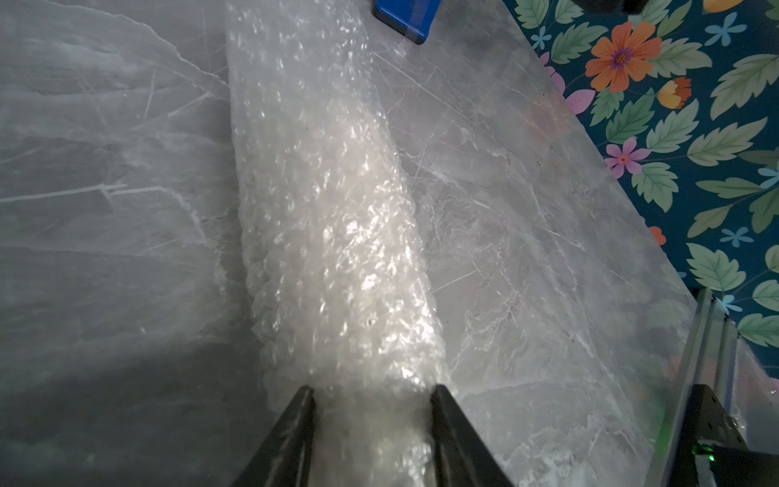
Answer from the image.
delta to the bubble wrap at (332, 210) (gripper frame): 0.02 metres left; 0.05 metres up; 0.03 metres forward.
